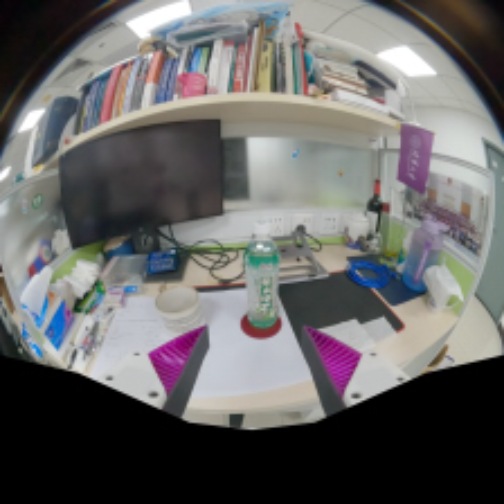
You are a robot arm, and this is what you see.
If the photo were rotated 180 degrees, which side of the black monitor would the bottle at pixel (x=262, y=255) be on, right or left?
left
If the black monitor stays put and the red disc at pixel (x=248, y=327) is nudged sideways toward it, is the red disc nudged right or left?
left
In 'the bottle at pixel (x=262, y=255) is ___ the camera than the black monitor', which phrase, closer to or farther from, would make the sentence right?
closer to
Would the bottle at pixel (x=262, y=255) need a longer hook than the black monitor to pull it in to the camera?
no
